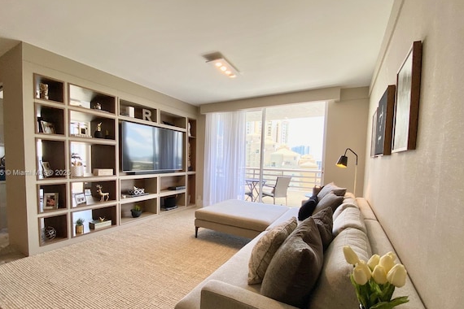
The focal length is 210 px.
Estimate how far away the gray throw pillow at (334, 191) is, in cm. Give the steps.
Endpoints: (317, 195), (346, 190)
Real span ≈ 35.2 cm
Apparent span = √((346 − 317)² + (195 − 190)²) = 29 px
Distance = focal length × real span ÷ apparent span = 210 × 35.2 ÷ 29 = 254.9 cm
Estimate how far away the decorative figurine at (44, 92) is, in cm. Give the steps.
Endpoints: (43, 83), (44, 99)
Real span ≈ 20.1 cm
Apparent span = √((44 − 43)² + (99 − 83)²) = 16 px
Distance = focal length × real span ÷ apparent span = 210 × 20.1 ÷ 16 = 263.8 cm
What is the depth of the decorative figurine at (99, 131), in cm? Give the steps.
Endpoints: (98, 122), (98, 138)
Real span ≈ 24.4 cm
Apparent span = 138 − 122 = 16 px
Distance = focal length × real span ÷ apparent span = 210 × 24.4 ÷ 16 = 320.2 cm
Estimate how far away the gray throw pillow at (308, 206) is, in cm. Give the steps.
Endpoints: (315, 195), (299, 221)
Real span ≈ 33.6 cm
Apparent span = √((315 − 299)² + (221 − 195)²) = 31 px
Distance = focal length × real span ÷ apparent span = 210 × 33.6 ÷ 31 = 227.6 cm
